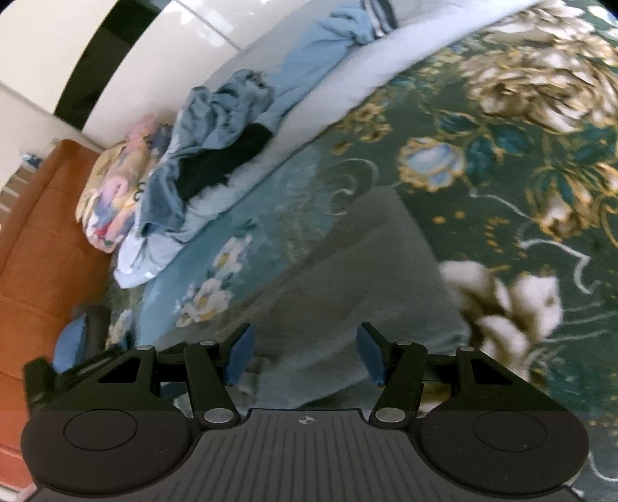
**Question:** Please report the distance between the lens and the spot at pixel (393, 128).
**Answer:** 0.320m

**Question:** Given the spot at pixel (391, 164) and the spot at pixel (348, 270), return the one farther from the camera.
**Answer:** The spot at pixel (391, 164)

**Question:** In terms of distance to the camera, which is greater: the spot at pixel (398, 117) or the spot at pixel (245, 337)?
**Answer:** The spot at pixel (398, 117)

